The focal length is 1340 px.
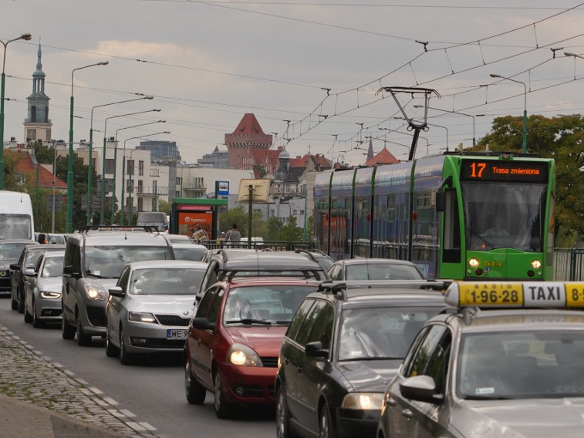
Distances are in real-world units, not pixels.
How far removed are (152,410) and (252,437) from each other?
7.51ft

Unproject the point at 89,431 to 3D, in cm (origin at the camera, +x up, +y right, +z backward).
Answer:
(-184, -175, -1160)

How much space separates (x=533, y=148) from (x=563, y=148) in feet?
9.53

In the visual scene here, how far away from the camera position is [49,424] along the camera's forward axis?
458 inches

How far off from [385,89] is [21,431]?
26439 millimetres

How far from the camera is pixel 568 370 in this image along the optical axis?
6.85 m

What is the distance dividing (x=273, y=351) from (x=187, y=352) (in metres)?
2.39

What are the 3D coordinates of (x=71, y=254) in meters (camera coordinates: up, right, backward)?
(-0.63, -3.98, -24.17)

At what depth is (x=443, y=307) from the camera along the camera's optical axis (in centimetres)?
1053

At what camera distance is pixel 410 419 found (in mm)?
7372

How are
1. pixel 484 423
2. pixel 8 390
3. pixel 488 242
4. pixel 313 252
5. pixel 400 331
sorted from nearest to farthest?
1. pixel 484 423
2. pixel 400 331
3. pixel 8 390
4. pixel 488 242
5. pixel 313 252

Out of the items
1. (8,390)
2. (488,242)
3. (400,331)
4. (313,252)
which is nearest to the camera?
(400,331)

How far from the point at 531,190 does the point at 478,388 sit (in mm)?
18788

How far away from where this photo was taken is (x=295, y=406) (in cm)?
1066

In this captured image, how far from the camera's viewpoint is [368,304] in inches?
413

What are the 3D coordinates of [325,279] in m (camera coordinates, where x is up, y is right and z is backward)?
(-0.73, 0.40, -16.09)

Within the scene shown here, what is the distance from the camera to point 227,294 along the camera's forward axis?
555 inches

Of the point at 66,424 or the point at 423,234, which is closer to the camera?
the point at 66,424

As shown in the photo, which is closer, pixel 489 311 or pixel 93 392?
pixel 489 311

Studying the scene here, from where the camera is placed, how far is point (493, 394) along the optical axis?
674cm

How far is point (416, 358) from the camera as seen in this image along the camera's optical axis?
7.86 m

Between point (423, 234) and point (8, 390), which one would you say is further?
point (423, 234)

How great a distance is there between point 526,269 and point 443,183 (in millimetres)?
2273
